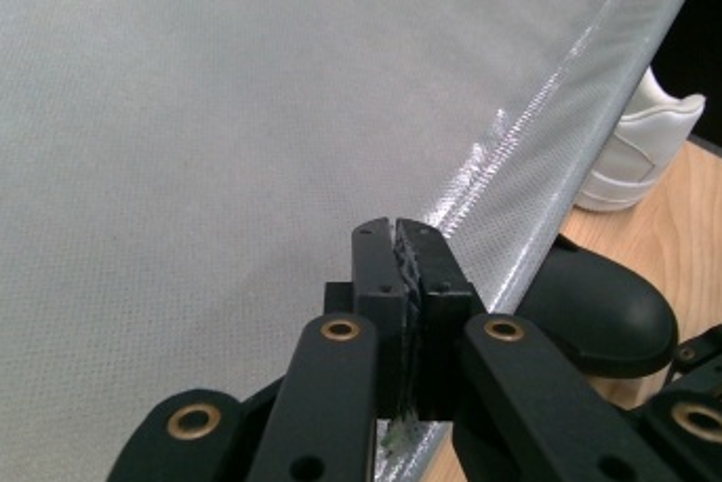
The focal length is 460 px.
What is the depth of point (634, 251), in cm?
37.7
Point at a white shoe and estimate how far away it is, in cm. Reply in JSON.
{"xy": [657, 118], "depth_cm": 31.8}
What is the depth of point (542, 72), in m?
0.17
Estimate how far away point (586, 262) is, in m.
0.31
